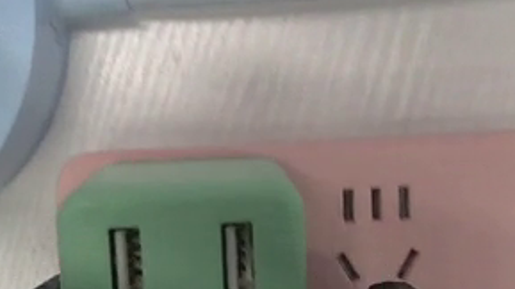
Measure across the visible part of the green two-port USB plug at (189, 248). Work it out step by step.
Physical span ≈ 3.9 cm
Endpoints: (60, 252), (305, 245)
Span in pixels = √((305 − 60)² + (252 − 245)²) = 245 px
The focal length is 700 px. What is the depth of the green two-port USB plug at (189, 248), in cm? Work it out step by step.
Depth = focal length × physical span / span in pixels = 700 × 3.9 / 245 = 11.1 cm
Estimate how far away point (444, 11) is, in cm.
18.0
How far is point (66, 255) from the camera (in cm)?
11.2
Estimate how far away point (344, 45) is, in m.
0.180
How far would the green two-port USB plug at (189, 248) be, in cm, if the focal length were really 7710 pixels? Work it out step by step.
Depth = focal length × physical span / span in pixels = 7710 × 3.9 / 245 = 122.7 cm
